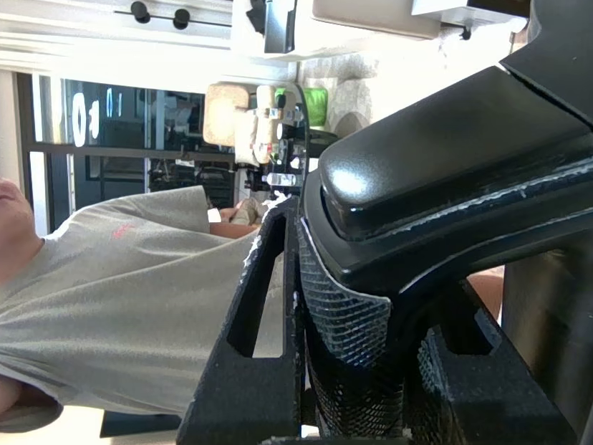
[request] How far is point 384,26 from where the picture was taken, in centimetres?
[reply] I'd say 168.1cm.
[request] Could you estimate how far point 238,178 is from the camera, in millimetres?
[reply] Estimated at 4934mm.
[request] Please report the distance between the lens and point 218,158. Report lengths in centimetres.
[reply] That's 459.4cm.
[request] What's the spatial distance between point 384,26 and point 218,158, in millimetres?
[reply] It's about 3109mm.
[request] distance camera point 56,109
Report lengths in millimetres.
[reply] About 4194mm from the camera.
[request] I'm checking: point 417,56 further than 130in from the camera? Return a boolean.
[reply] false
